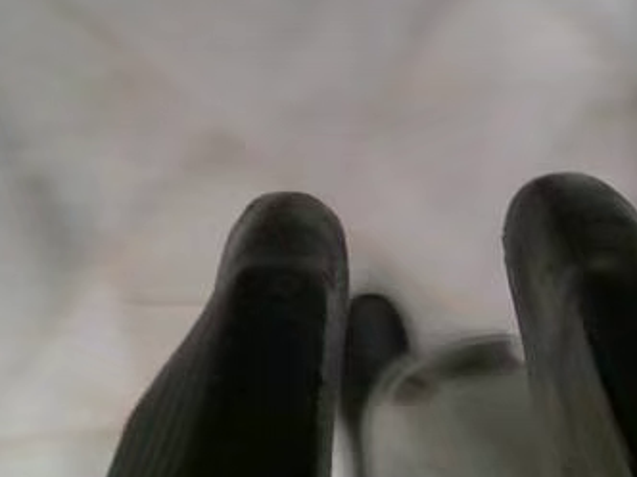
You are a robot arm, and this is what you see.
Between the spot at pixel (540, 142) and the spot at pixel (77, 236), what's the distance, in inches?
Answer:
about 15.5 inches
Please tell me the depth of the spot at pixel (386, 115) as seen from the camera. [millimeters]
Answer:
about 650 millimeters
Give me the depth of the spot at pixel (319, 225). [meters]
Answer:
about 0.098 meters
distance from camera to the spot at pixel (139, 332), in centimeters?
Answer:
about 65.2 centimeters
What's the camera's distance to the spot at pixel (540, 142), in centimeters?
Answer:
about 64.7 centimeters
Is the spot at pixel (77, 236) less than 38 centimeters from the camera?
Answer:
no
